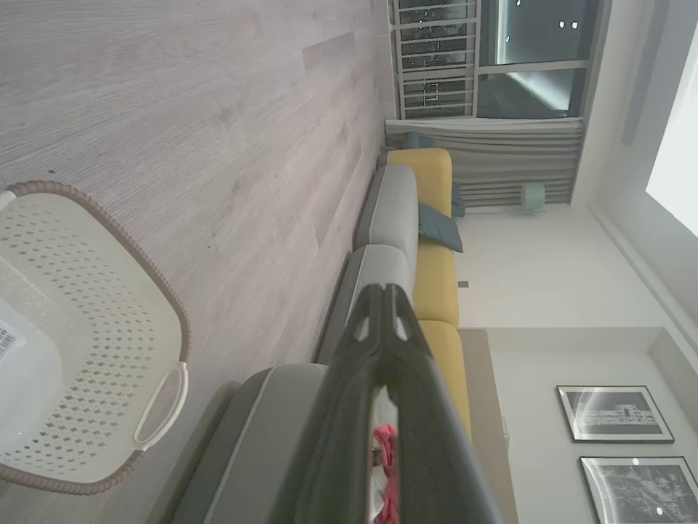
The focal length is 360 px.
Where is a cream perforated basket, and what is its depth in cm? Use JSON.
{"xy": [41, 268], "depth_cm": 40.8}
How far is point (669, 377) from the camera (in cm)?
287.7
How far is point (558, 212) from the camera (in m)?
4.662
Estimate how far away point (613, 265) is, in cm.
374.0
